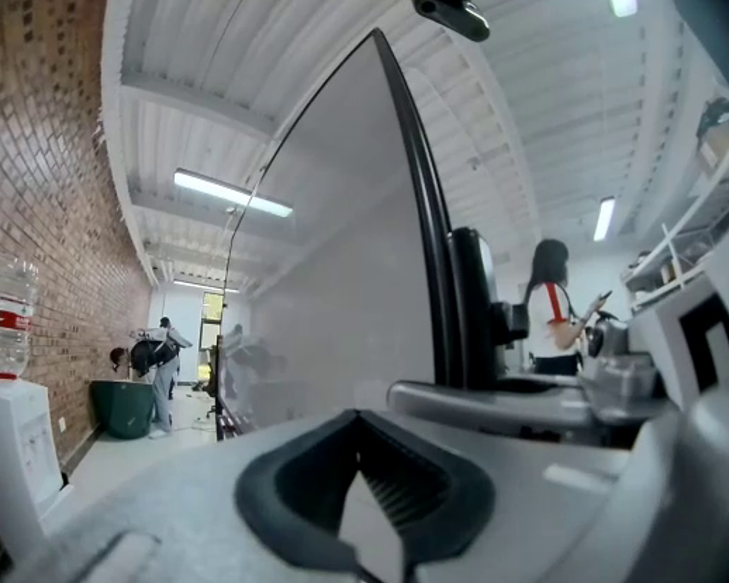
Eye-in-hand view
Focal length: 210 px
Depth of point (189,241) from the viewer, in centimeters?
roughly 278.0 cm
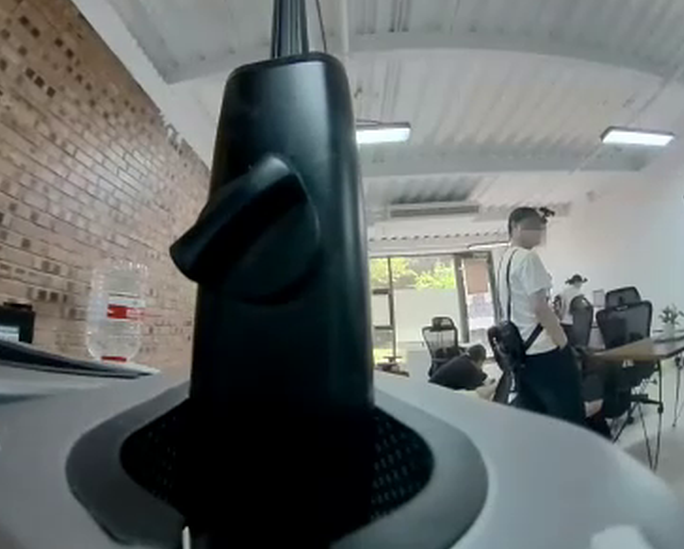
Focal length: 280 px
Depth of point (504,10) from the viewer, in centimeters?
roughly 120.5 cm
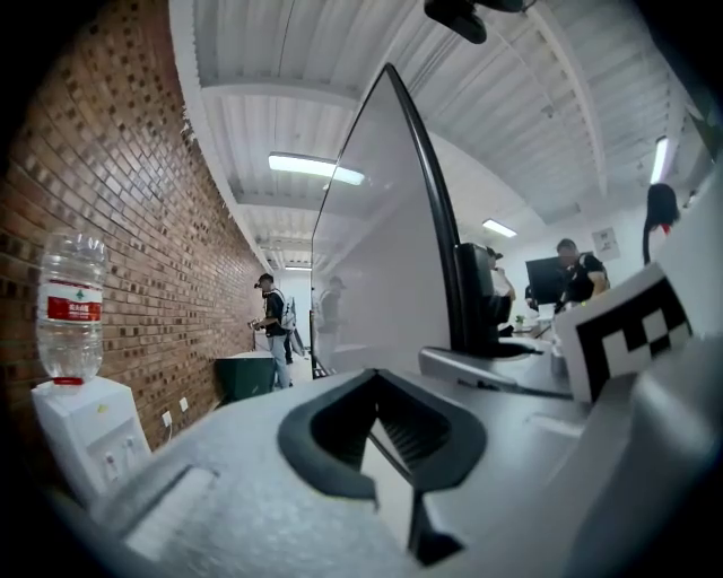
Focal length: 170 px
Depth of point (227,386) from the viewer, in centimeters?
roughly 133.7 cm
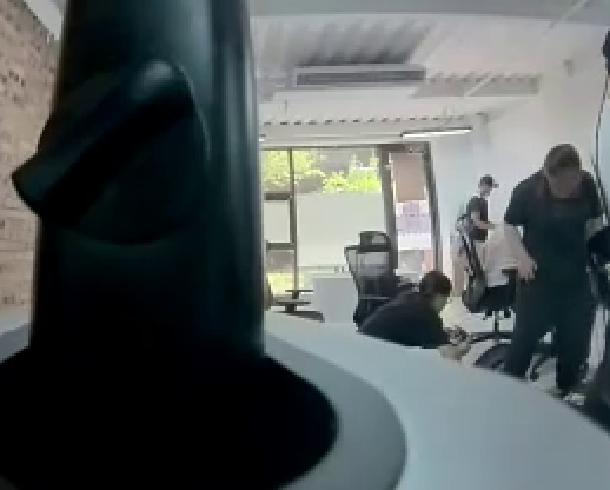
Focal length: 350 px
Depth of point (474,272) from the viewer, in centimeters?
roughly 302.2 cm
